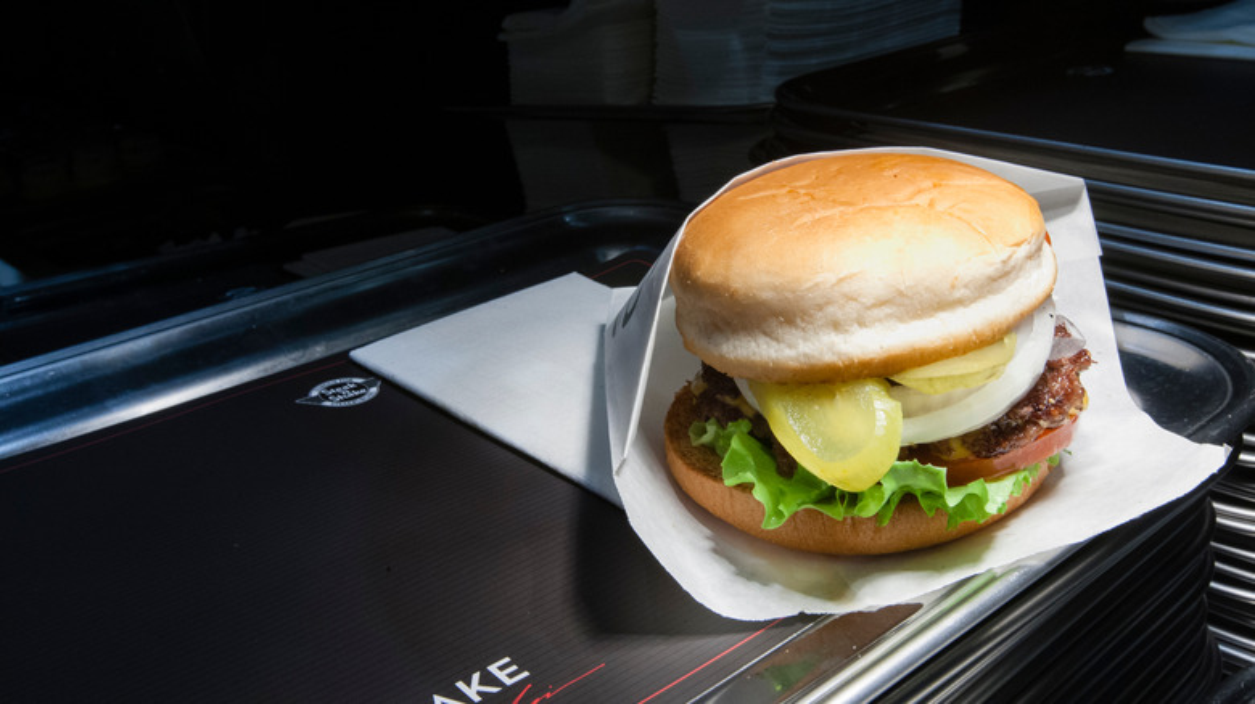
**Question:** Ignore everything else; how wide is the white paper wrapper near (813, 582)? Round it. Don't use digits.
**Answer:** Seventeen centimetres.

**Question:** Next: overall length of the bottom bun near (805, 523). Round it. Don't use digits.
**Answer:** Nine centimetres.

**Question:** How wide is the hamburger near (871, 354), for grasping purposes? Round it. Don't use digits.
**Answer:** Eleven centimetres.

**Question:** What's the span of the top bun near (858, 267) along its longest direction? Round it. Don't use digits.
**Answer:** Ten centimetres.

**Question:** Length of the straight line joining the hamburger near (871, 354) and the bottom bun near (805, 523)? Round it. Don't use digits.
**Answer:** Five centimetres.

